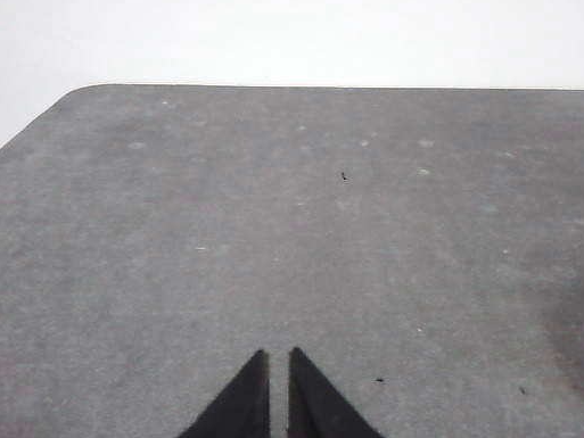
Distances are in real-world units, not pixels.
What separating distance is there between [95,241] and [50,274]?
45mm

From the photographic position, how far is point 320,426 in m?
0.09

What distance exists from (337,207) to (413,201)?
6.7 centimetres

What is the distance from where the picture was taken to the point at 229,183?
46.9 cm

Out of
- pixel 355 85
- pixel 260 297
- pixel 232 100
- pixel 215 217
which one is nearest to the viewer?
pixel 260 297

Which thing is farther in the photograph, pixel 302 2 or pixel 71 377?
pixel 302 2

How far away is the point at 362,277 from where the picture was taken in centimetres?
35.1

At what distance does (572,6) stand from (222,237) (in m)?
0.58

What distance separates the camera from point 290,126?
596 mm

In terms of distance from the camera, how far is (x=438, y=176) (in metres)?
0.49

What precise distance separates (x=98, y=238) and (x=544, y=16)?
0.63 meters

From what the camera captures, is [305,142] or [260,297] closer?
[260,297]

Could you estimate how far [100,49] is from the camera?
2.267 feet

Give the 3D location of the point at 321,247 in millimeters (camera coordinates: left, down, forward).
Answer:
(-22, 21, 381)

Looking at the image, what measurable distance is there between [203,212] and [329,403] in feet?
1.12

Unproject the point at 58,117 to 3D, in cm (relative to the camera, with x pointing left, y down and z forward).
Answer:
(27.5, -11.9, 61.2)

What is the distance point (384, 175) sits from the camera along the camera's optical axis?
0.49 m

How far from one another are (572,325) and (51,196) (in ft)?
1.33

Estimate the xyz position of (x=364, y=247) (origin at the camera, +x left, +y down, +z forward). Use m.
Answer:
(-0.054, 0.021, 0.382)

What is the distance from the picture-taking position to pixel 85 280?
1.121 feet

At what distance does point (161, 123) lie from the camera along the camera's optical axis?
59.7 cm

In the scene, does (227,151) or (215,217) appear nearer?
(215,217)

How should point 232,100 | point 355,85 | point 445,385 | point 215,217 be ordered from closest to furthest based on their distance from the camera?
point 445,385 < point 215,217 < point 232,100 < point 355,85
